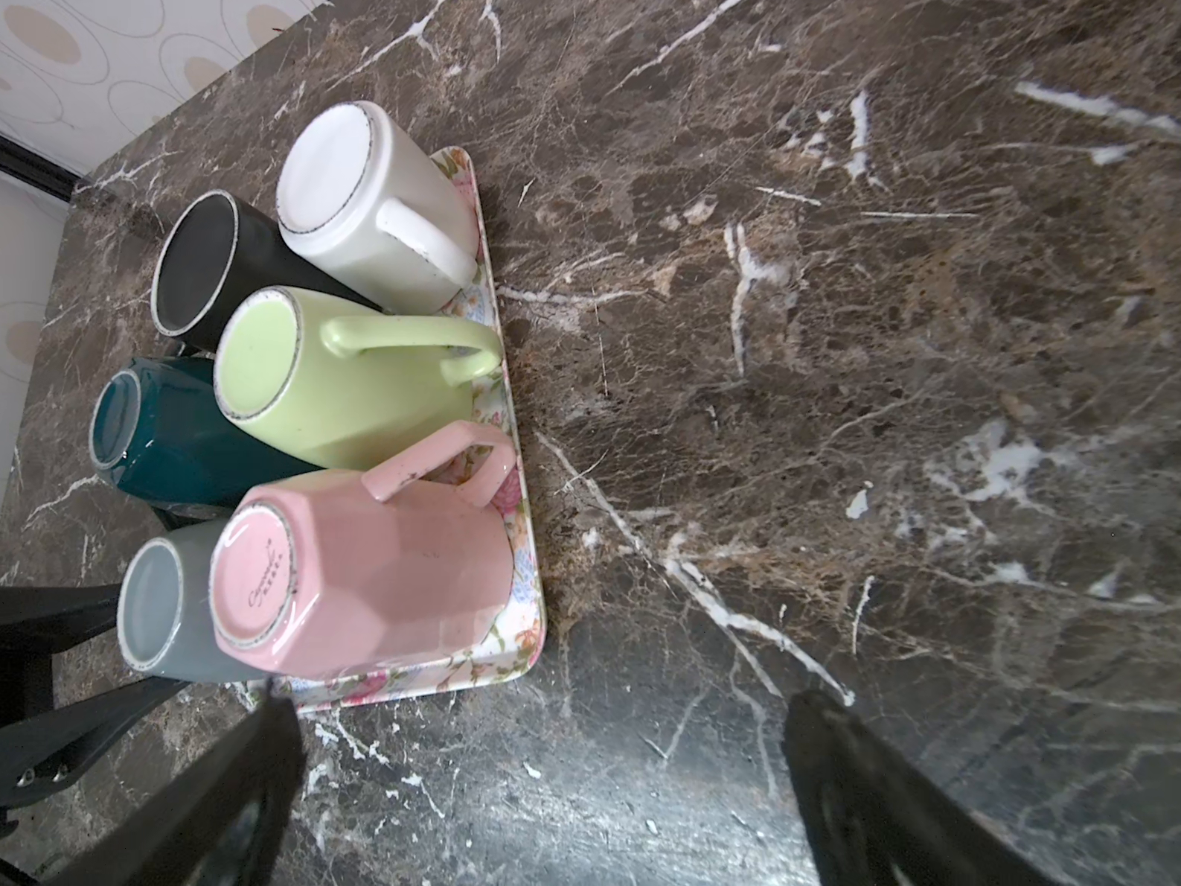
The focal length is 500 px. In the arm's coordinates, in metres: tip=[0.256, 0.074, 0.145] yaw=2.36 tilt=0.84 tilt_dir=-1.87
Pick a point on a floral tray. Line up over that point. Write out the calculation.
Floral tray: at (500, 657)
Spot straight below the gripper: (695, 642)
Error right in the image ≈ -0.093 m
Error up in the image ≈ -0.010 m
Image right, in the arm's axes = (cos(yaw), sin(yaw)) = (cos(2.36), sin(2.36)) = (-0.710, 0.704)
Image up, in the arm's axes = (-sin(yaw), cos(yaw)) = (-0.704, -0.710)
Move = error right × image right + error up × image up = -0.093 × (-0.710, 0.704) + (-0.010) × (-0.704, -0.710) = (0.073, -0.058) m
New position = tip + move = (0.256, 0.074) + (0.073, -0.058) = (0.329, 0.016) m
Length of the move = √(0.073² + (-0.058)²) = 0.093 m
Already lined up (within 0.02 m)? 0.093 ≥ 0.02, so no
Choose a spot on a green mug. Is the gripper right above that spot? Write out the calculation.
Green mug: at (341, 381)
Spot straight below the gripper: (695, 642)
Error right in the image ≈ -0.123 m
Error up in the image ≈ 0.099 m
Image right, in the arm's axes = (cos(yaw), sin(yaw)) = (cos(2.36), sin(2.36)) = (-0.710, 0.704)
Image up, in the arm's axes = (-sin(yaw), cos(yaw)) = (-0.704, -0.710)
Move = error right × image right + error up × image up = -0.123 × (-0.710, 0.704) + 0.099 × (-0.704, -0.710) = (0.018, -0.157) m
New position = tip + move = (0.256, 0.074) + (0.018, -0.157) = (0.274, -0.083) m
Length of the move = √(0.018² + (-0.157)²) = 0.158 m
Lined up (within 0.02 m)? 0.158 ≥ 0.02, so no
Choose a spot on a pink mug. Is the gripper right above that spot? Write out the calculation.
Pink mug: at (362, 567)
Spot straight below the gripper: (695, 642)
Error right in the image ≈ -0.088 m
Error up in the image ≈ 0.027 m
Image right, in the arm's axes = (cos(yaw), sin(yaw)) = (cos(2.36), sin(2.36)) = (-0.710, 0.704)
Image up, in the arm's axes = (-sin(yaw), cos(yaw)) = (-0.704, -0.710)
Move = error right × image right + error up × image up = -0.088 × (-0.710, 0.704) + 0.027 × (-0.704, -0.710) = (0.043, -0.081) m
New position = tip + move = (0.256, 0.074) + (0.043, -0.081) = (0.299, -0.007) m
Length of the move = √(0.043² + (-0.081)²) = 0.092 m
Lined up (within 0.02 m)? 0.092 ≥ 0.02, so no
